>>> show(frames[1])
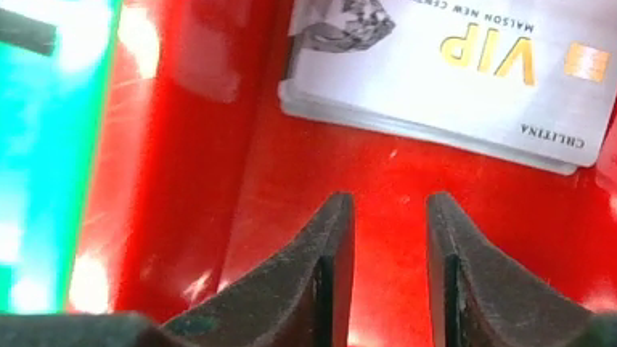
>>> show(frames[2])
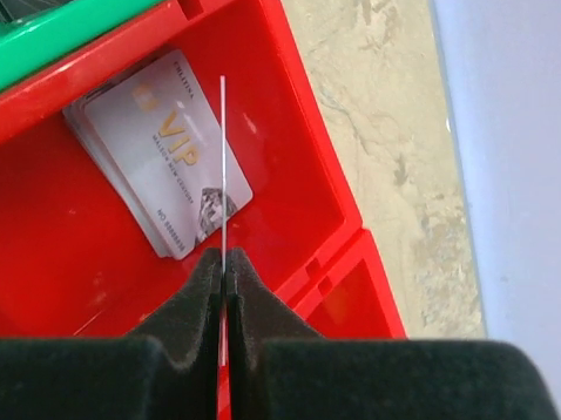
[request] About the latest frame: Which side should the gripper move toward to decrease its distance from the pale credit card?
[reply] left
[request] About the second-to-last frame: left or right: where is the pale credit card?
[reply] right
